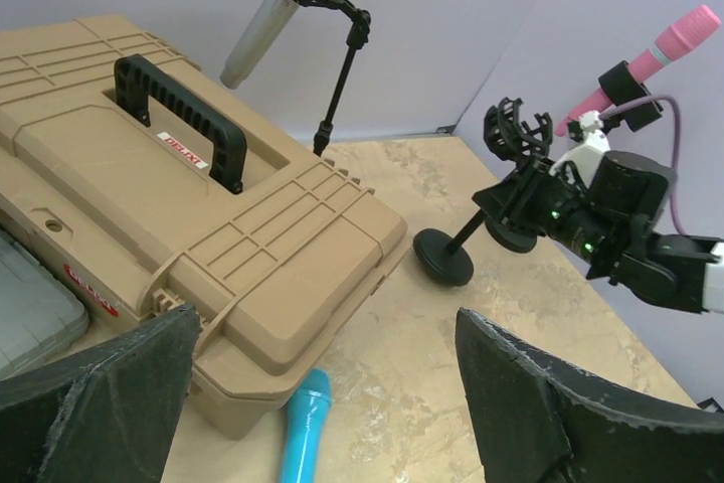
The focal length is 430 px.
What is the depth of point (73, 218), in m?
0.331
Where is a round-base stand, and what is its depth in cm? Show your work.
Pixel: (448, 266)
Endpoints: (418, 233), (467, 282)
Span in the image = sqrt((467 - 418)**2 + (282 - 233)**2) = 69 px
Physical span ~ 10.6 cm
Depth = focal length * physical span / span in the image = 430 * 10.6 / 69 = 66.1 cm
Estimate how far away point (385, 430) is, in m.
0.507
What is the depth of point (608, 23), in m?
0.752
